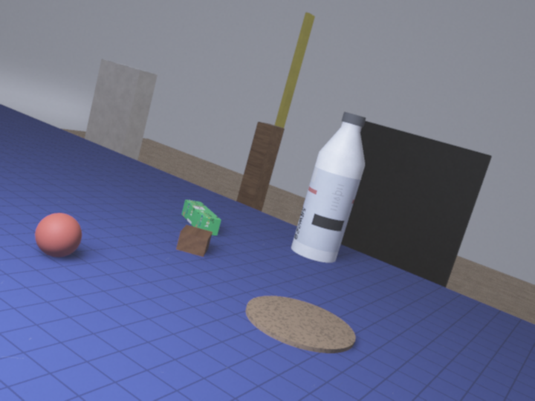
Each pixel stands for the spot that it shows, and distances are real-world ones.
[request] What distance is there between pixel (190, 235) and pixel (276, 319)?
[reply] ~16.9 cm
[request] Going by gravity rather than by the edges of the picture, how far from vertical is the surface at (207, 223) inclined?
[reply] ~0 degrees
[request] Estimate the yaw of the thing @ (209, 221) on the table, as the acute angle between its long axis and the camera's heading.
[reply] ~29 degrees
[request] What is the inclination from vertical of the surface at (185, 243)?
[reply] ~0 degrees
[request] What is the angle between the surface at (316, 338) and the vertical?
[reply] ~90 degrees
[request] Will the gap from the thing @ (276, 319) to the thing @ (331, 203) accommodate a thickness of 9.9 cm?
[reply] yep
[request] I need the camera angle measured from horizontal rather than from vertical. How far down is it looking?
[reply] ~10 degrees
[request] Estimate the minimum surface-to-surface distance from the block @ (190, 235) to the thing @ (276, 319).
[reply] ~10.8 cm
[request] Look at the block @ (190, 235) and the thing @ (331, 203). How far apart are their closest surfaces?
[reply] ~14.2 cm
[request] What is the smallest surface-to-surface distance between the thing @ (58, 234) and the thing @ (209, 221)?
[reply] ~20.7 cm
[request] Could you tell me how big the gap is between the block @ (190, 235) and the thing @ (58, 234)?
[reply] ~12.6 cm
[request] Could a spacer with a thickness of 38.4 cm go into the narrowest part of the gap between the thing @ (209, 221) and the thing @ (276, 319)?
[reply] nope
